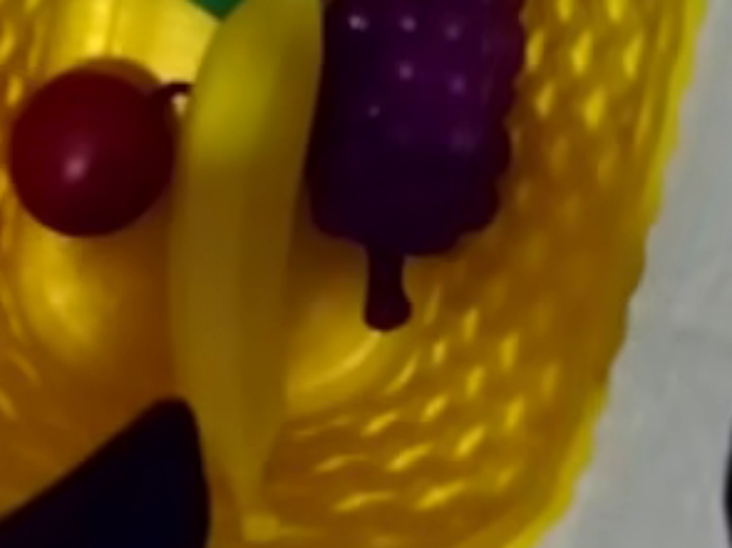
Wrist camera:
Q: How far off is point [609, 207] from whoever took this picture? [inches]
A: approx. 9.3in
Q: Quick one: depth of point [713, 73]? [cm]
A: approx. 31.7cm
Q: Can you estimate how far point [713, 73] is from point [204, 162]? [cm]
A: approx. 18.8cm
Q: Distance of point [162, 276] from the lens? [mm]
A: approx. 297mm
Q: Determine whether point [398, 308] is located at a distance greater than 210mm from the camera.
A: yes
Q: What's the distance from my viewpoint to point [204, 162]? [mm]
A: approx. 227mm
